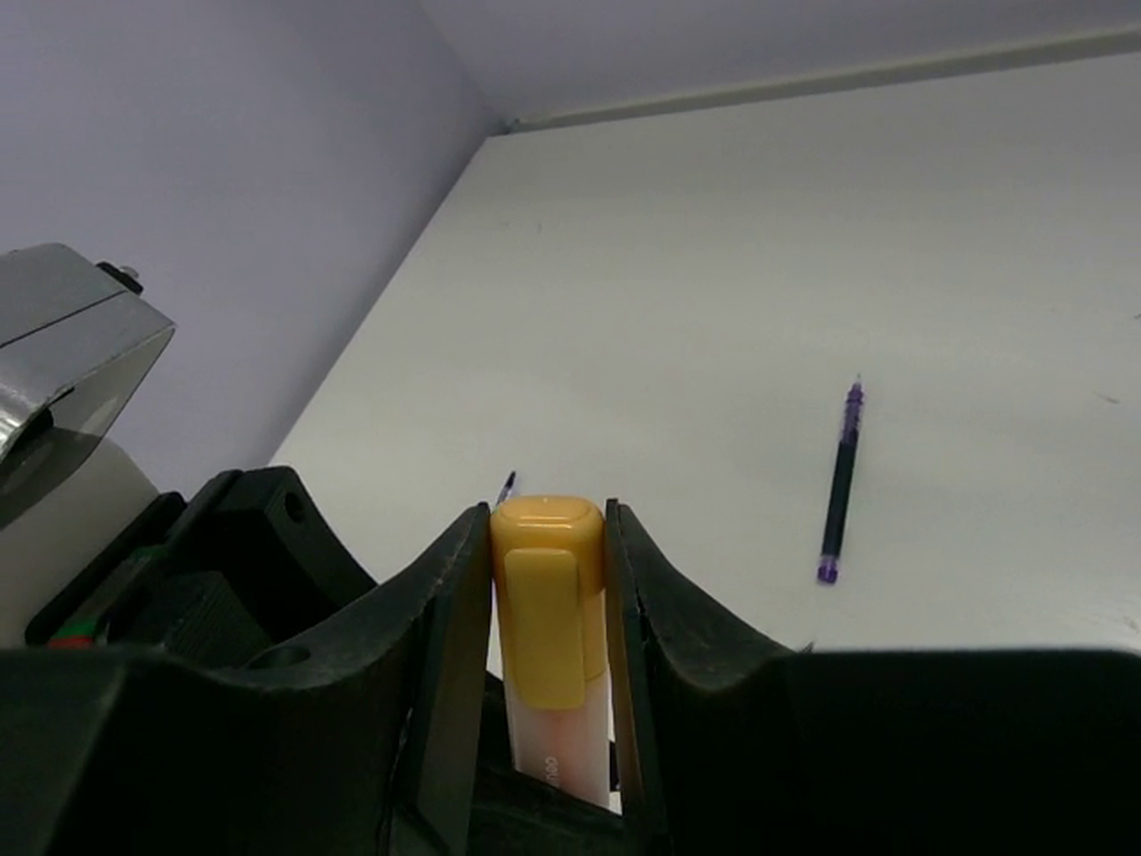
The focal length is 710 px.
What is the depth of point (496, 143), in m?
0.770
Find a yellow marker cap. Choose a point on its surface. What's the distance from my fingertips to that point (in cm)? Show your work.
Where the fingertips would meet: at (549, 524), depth ≈ 14.9 cm
Yellow marker cap: at (544, 535), depth ≈ 13.3 cm
Forward = object depth − fingertip depth = 13.3 − 14.9 = -1.6 cm
Right of the fingertips ≈ 0.0 cm
Down from the fingertips ≈ 0.0 cm
Total distance = √(forward² + right² + down²) = √((-1.6)² + 0.0² + 0.0²) = 1.6 cm
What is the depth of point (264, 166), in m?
0.652
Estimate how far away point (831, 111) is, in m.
0.515
